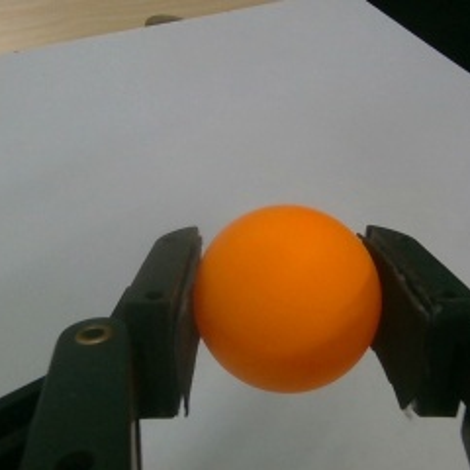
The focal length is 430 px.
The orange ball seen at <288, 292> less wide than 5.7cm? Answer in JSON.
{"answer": true}
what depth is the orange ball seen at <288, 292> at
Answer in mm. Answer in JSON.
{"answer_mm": 67}
